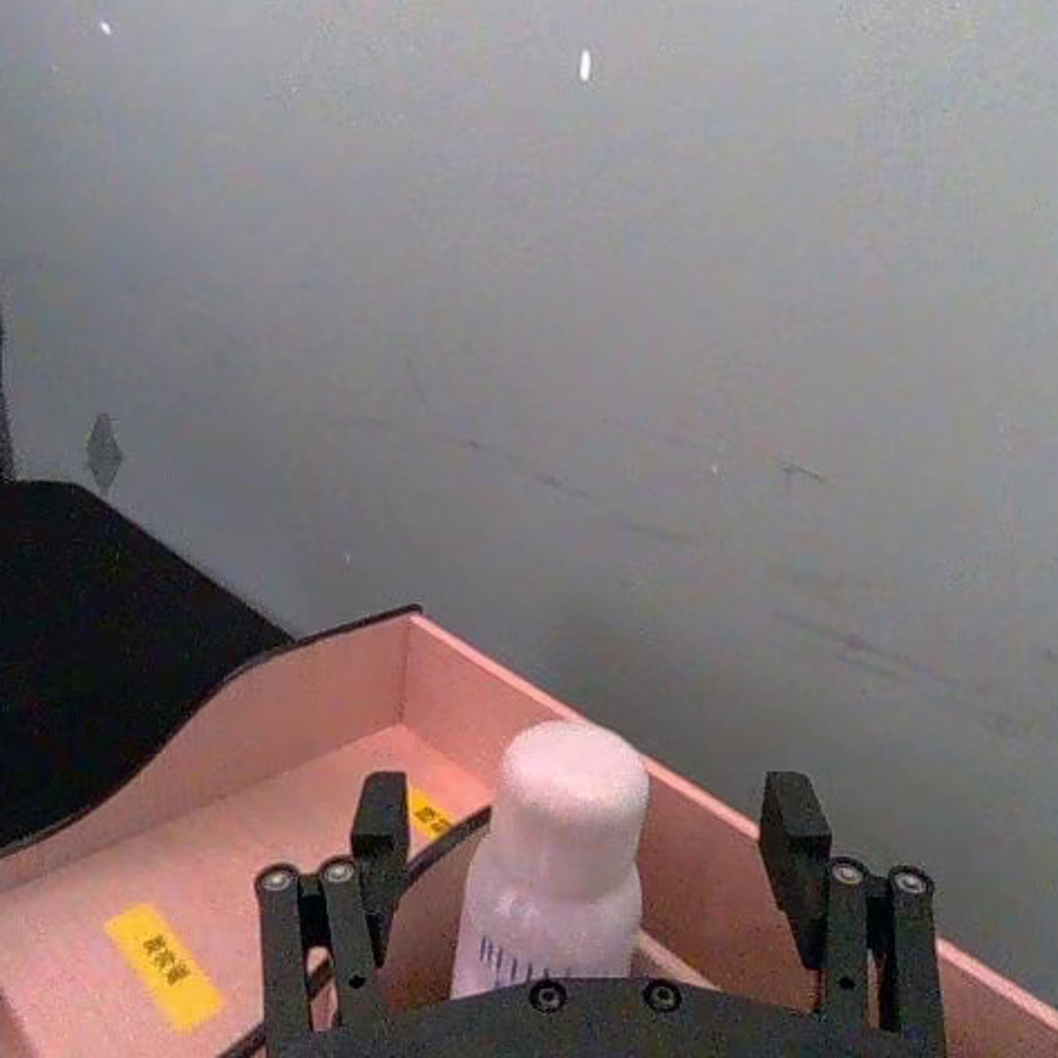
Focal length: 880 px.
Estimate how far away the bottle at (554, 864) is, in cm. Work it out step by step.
Physical size ≈ 4.0 cm
Endpoints: (475, 853), (639, 876)
Size in pixels = sqrt((639 - 475)^2 + (876 - 853)^2) = 166 px
Distance = focal length * physical size / size in pixels = 880 * 4.0 / 166 = 21.2 cm
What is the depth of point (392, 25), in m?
0.432
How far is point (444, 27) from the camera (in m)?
0.411
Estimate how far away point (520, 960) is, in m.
0.199
